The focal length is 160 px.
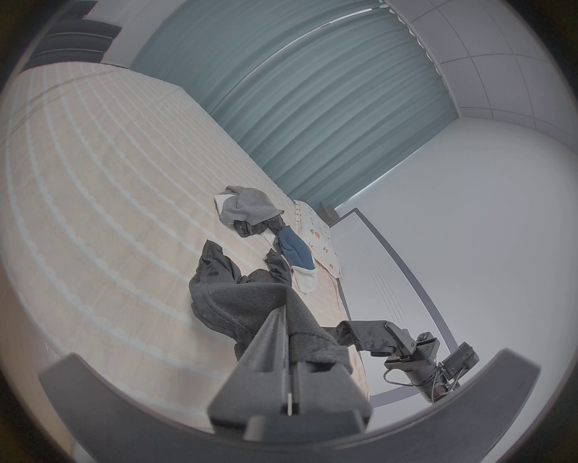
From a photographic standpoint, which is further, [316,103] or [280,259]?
[316,103]

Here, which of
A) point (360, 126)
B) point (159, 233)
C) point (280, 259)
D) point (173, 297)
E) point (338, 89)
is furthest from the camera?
point (360, 126)

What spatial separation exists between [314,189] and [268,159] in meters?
0.600

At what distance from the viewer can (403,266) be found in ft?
2.528

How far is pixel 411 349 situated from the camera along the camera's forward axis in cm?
17.2

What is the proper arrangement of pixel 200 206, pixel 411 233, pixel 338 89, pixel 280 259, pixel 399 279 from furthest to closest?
pixel 338 89
pixel 411 233
pixel 399 279
pixel 280 259
pixel 200 206

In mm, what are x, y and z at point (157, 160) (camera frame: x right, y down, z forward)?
(-397, -215, 363)

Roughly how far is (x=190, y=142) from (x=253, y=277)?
644mm

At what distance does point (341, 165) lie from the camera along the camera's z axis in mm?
1566

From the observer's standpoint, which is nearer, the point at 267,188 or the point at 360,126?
the point at 267,188

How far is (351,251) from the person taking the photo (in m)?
1.146

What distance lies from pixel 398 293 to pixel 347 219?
2.950 feet

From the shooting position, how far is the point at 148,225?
10.33 inches

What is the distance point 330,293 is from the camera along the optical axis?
852 millimetres

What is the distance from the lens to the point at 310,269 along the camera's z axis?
607 millimetres

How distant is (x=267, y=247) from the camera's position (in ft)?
2.024

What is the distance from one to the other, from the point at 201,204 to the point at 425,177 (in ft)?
5.472

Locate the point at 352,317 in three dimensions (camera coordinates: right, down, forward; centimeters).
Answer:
(36.7, 49.2, 78.3)

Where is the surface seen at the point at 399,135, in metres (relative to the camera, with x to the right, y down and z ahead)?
(1.236, -1.065, 1.337)

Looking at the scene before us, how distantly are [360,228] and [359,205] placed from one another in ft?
1.298

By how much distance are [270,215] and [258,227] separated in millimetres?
63

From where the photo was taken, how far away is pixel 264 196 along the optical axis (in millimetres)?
557

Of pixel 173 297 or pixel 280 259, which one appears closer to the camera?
pixel 173 297
